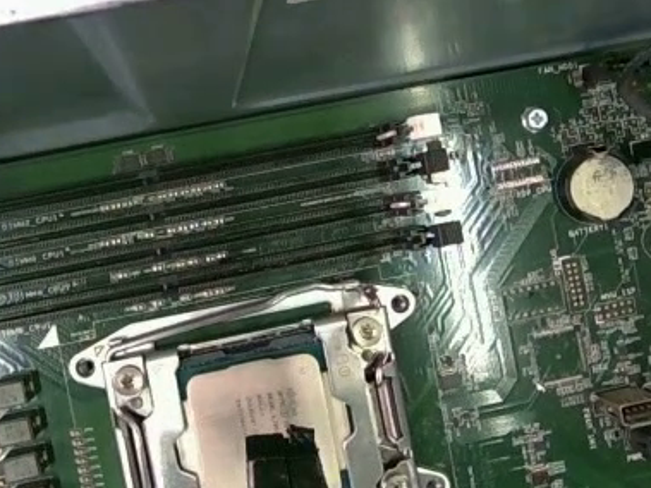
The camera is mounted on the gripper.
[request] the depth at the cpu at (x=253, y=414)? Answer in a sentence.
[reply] It's 195 mm away.
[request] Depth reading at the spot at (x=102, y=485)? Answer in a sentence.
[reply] It's 196 mm away.
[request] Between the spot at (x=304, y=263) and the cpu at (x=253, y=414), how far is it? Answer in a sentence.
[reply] That's roughly 45 mm.
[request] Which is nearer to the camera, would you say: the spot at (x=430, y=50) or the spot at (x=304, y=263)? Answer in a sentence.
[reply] That's the spot at (x=430, y=50).
